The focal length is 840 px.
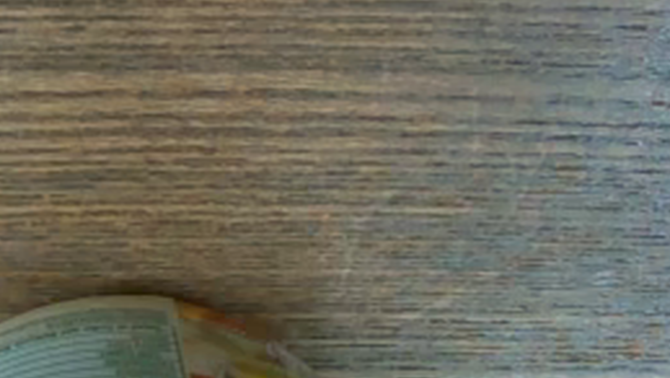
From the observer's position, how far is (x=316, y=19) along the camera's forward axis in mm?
103

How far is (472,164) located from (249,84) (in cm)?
3.0

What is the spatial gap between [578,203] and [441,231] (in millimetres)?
18

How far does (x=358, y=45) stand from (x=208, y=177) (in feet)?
0.078

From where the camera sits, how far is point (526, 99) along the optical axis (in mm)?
112

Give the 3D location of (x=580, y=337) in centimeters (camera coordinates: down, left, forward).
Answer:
(2.0, -3.2, 12.3)

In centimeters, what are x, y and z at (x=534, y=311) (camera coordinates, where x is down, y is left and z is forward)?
(1.7, -2.6, 12.0)

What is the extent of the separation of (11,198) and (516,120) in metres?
0.063

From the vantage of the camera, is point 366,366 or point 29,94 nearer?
point 29,94

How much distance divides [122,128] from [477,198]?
0.151 feet

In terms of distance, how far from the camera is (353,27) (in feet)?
0.342

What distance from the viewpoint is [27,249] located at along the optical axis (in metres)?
0.100

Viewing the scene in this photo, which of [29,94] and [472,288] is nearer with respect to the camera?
[29,94]

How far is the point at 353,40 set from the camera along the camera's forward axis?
0.343 ft

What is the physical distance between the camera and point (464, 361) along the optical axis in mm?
120

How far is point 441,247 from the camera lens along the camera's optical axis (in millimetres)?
115

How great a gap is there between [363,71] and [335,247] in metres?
0.022

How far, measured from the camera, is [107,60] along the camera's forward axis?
0.320 ft

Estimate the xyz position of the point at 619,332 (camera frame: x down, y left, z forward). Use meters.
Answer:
(0.020, -0.037, 0.124)

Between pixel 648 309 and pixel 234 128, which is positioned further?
pixel 648 309

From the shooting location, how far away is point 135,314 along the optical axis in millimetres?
96
